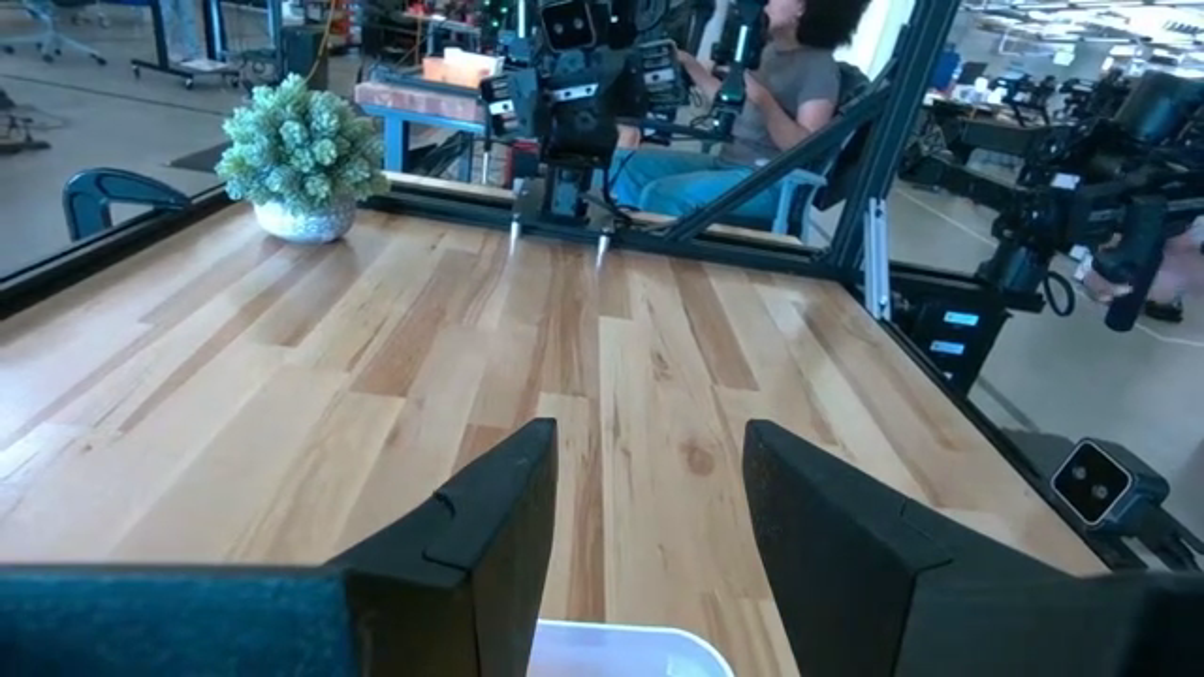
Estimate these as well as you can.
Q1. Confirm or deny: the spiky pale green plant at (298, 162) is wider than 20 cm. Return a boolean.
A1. false

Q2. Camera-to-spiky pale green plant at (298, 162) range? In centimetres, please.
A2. About 53.5 cm from the camera.

